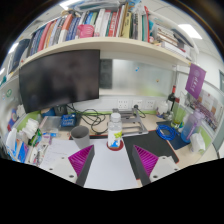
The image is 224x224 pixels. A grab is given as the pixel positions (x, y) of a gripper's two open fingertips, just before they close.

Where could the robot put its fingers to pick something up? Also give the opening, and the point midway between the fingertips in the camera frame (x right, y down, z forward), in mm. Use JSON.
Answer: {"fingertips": [[108, 120], [122, 120]], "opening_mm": 60, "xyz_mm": [12, 38, 366]}

